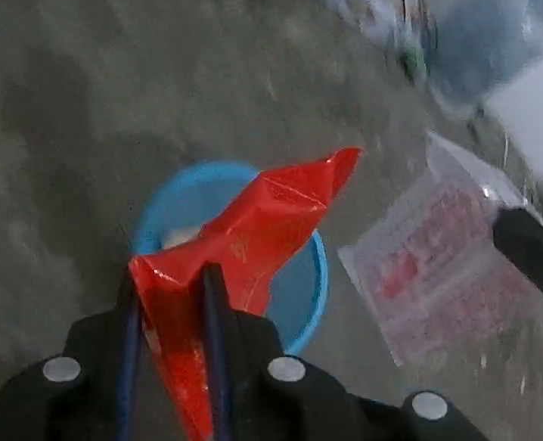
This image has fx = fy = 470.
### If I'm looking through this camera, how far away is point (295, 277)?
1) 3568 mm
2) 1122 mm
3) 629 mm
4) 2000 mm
3)

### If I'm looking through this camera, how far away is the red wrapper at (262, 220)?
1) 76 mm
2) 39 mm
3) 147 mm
3)

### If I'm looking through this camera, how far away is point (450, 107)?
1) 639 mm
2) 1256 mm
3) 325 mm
2)

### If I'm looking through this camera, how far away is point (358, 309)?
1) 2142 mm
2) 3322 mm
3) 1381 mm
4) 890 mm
4)

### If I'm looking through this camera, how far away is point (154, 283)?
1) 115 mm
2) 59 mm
1)

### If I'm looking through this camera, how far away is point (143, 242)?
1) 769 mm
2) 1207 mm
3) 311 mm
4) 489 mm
4)

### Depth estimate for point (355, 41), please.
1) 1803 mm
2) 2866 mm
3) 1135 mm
3)

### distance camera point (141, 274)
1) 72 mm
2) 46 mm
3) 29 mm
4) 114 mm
4)

